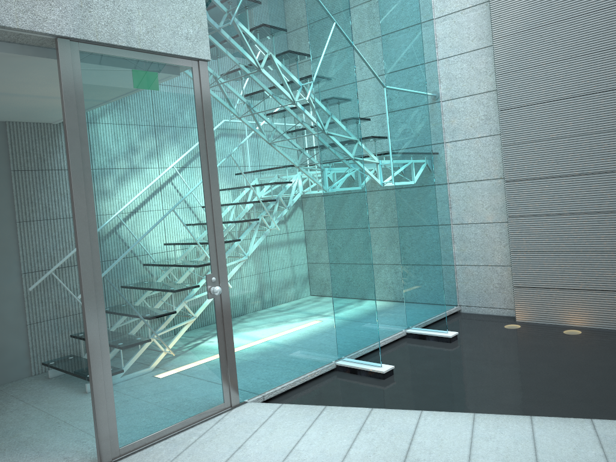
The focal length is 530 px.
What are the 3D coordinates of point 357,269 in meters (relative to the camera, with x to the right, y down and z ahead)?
(0.34, 0.40, 3.69)

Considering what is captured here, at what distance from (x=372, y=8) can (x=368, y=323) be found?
8.48ft

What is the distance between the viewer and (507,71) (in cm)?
459

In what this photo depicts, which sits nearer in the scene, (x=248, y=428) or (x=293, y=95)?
(x=248, y=428)

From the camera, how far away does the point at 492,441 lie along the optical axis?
8.01 feet

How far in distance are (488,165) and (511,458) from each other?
10.4ft

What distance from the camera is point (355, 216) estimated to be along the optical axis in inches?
144

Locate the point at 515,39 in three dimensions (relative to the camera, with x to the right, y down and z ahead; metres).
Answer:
(1.76, -1.47, 4.52)

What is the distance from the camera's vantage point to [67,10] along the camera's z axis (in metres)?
2.51

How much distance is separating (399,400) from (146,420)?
145 centimetres

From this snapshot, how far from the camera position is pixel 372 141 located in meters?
4.33

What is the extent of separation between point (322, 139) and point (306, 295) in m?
1.11

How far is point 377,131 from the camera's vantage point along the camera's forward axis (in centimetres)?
440

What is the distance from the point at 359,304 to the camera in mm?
3704

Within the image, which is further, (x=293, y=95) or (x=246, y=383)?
(x=293, y=95)

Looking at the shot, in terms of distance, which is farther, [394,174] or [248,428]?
[394,174]

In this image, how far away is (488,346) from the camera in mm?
4076

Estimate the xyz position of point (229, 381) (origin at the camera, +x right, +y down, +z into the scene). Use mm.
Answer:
(-461, 994, 3132)

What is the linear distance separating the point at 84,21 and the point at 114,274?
124 cm

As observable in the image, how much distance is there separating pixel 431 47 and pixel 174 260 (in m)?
3.48

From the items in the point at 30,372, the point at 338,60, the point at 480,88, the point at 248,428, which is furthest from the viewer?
the point at 480,88

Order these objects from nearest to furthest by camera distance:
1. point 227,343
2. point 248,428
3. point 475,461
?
point 475,461 → point 248,428 → point 227,343

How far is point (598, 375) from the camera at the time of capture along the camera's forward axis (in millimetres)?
3277
